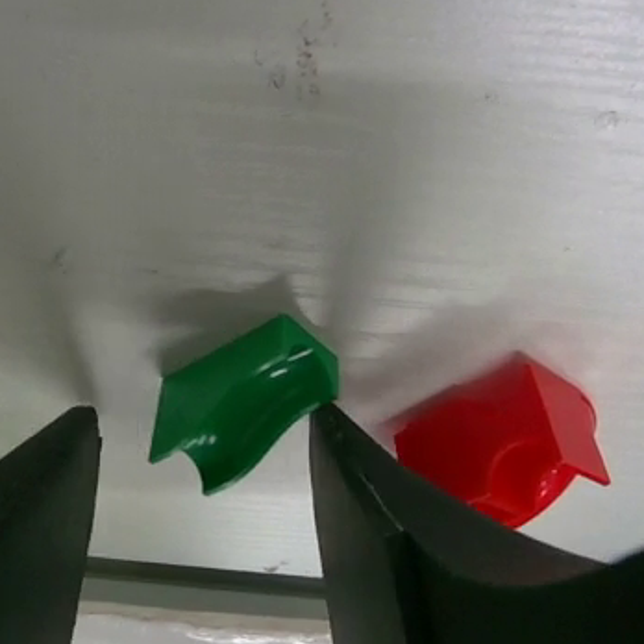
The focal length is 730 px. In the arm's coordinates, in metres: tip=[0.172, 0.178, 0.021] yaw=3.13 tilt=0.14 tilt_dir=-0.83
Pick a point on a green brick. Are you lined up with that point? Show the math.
Green brick: at (241, 398)
Spot straight below the gripper: (203, 418)
Gap right in the picture ≈ 0.008 m
Gap up in the picture ≈ 0.015 m
Picture right, in the arm's axes = (cos(yaw), sin(yaw)) = (cos(3.13), sin(3.13)) = (-1.000, 0.012)
Picture up, in the arm's axes = (-sin(yaw), cos(yaw)) = (-0.012, -1.000)
Move = gap right × picture right + gap up × picture up = 0.008 × (-1.000, 0.012) + 0.015 × (-0.012, -1.000) = (-0.008, -0.015) m
Goal = tip + move = (0.172, 0.178) + (-0.008, -0.015) = (0.164, 0.163) m
Distance to move = √((-0.008)² + (-0.015)²) = 0.017 m
Lined up (within 0.02 m)? 0.017 < 0.02, so yes
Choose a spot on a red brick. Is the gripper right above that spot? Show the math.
Red brick: at (504, 435)
Spot straight below the gripper: (203, 418)
Gap right in the picture ≈ 0.055 m
Gap up in the picture ≈ 0.013 m, after correcting for the viewing angle (in raw pixels, the point is below the landing spot)
Picture right, in the arm's axes = (cos(yaw), sin(yaw)) = (cos(3.13), sin(3.13)) = (-1.000, 0.012)
Picture up, in the arm's axes = (-sin(yaw), cos(yaw)) = (-0.012, -1.000)
Move = gap right × picture right + gap up × picture up = 0.055 × (-1.000, 0.012) + 0.013 × (-0.012, -1.000) = (-0.055, -0.012) m
Goal = tip + move = (0.172, 0.178) + (-0.055, -0.012) = (0.117, 0.166) m
Distance to move = √((-0.055)² + (-0.012)²) = 0.056 m
Lined up (within 0.02 m)? 0.056 ≥ 0.02, so no
